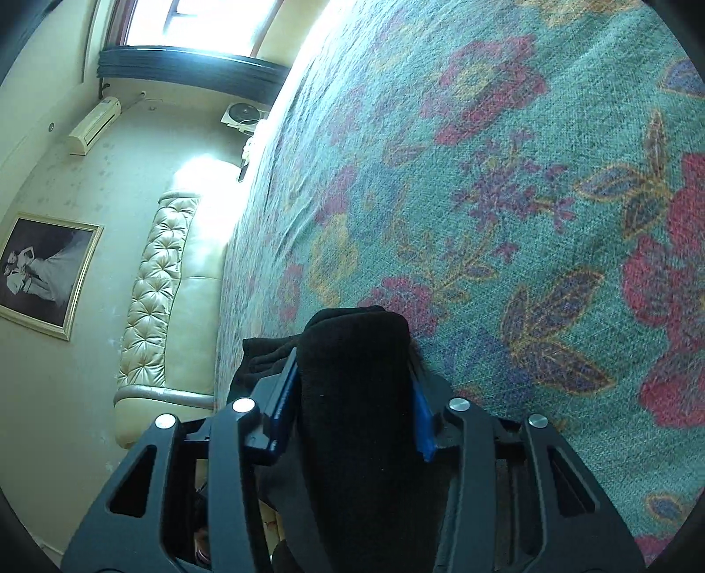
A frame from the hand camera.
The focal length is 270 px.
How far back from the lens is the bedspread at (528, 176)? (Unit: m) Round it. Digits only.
0.07

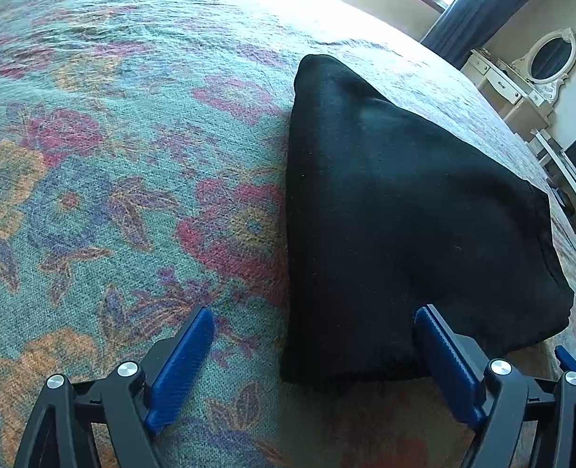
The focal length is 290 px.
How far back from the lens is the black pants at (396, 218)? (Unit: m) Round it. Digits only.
0.15

